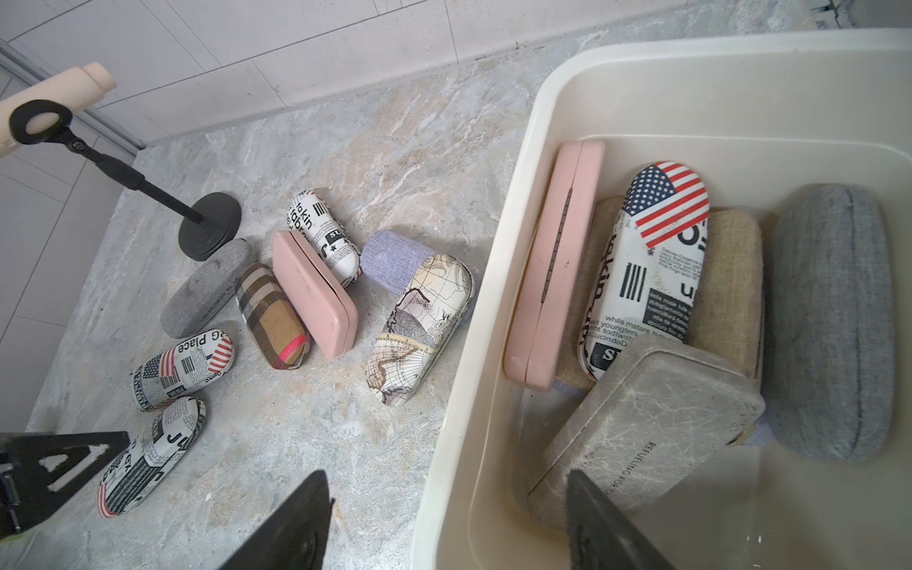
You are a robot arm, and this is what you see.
Q1. Up or down in the image: which way must the grey fabric case located at (672,402) move to reach the pink case located at (543,305)?
A1. up

Q2. Is the grey fabric case located at (672,402) to the left of the fingers? True or false?
A2. false

Q3. Gripper needs to line up with the pink case located at (543,305). Right or left?
A3. right

